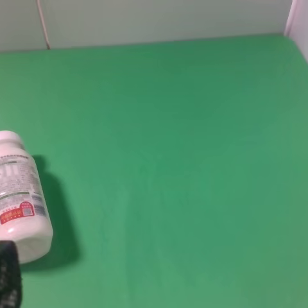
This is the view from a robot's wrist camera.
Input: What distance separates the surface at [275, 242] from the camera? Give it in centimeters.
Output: Maybe 41.3 centimeters.
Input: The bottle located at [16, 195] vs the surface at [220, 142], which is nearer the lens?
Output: The bottle located at [16, 195] is nearer the lens.
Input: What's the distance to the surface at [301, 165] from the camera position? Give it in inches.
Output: It's roughly 19.0 inches from the lens.
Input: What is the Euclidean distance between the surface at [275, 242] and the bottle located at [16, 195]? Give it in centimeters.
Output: Approximately 26.8 centimeters.
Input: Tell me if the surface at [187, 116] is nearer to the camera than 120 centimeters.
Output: Yes
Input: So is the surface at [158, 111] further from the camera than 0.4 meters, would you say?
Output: Yes
